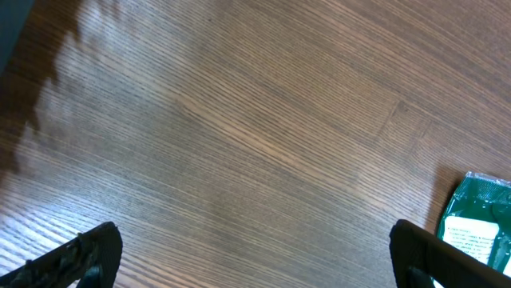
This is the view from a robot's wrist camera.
Question: Tell me the distance from the camera to the packet at pixel x=474, y=228. [centimetres] Tell me briefly.
Answer: Around 24.5 cm.

Question: side-to-side offset of the packet at pixel x=474, y=228 from fingertips
[centimetres] Tell me briefly.
Answer: Approximately 20.9 cm to the right.

